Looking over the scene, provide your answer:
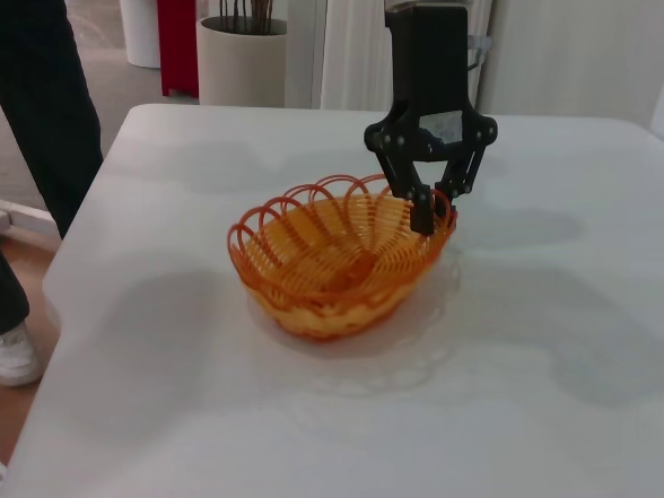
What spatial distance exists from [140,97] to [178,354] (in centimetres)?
282.6

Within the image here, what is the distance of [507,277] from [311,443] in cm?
21.6

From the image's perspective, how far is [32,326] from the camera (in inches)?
66.43

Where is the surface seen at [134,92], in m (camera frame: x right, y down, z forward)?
(-0.872, -0.696, 3.078)

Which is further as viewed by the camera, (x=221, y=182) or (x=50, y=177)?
(x=50, y=177)

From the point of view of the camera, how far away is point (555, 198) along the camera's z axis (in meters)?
0.613

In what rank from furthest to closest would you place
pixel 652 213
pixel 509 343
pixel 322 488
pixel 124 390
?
pixel 652 213
pixel 509 343
pixel 124 390
pixel 322 488

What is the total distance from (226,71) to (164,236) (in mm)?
1945

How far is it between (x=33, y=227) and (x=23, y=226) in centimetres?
4.1

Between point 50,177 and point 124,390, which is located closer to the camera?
point 124,390

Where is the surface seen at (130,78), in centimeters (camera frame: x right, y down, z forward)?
(-94.7, -80.2, 326.8)

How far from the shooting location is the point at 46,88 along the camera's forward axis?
1.219m

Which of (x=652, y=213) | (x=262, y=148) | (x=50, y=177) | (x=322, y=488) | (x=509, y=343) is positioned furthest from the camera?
(x=50, y=177)

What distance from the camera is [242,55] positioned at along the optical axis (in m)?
2.304

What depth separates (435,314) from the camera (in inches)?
17.10

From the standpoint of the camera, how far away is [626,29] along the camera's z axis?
1.095 meters

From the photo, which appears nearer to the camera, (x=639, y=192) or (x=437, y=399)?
(x=437, y=399)

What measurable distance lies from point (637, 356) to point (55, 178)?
1.165 meters

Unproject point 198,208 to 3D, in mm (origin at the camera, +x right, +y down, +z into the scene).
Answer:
(-108, -33, 555)

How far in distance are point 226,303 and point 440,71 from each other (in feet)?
0.647

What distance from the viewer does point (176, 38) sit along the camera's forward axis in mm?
2980

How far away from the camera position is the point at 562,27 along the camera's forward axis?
1.348 meters

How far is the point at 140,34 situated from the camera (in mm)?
3247
